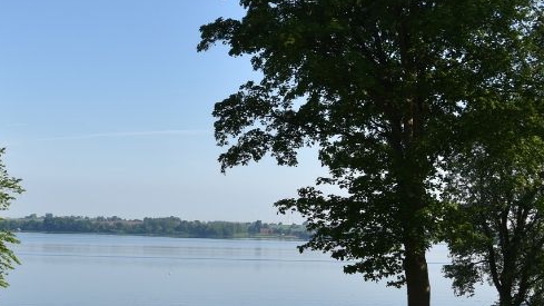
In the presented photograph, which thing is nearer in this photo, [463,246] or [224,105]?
[224,105]

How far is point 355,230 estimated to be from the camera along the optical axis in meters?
18.7

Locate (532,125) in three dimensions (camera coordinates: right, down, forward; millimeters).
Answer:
(5898, -621, 19067)

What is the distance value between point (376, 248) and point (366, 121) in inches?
122

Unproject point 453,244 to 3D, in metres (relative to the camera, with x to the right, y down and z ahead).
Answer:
(4.96, 2.51, 22.82)

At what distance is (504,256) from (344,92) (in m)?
15.3

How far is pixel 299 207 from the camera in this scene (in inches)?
772

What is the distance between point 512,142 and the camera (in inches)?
752

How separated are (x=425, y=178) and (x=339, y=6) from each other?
4.34 metres

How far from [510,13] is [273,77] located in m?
5.54

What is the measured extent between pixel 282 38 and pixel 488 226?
54.1ft

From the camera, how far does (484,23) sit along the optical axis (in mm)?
18241

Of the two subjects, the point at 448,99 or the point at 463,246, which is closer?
the point at 448,99

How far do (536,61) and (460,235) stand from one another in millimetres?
4229

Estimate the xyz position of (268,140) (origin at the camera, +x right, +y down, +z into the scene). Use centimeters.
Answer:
(-9, -31, 2120)

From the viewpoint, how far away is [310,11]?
18128mm

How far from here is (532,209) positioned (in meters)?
31.1

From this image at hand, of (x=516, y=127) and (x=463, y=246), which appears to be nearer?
(x=516, y=127)

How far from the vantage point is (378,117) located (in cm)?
1981

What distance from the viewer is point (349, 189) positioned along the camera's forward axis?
19.0 meters

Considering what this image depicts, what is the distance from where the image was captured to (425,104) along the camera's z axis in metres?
19.5
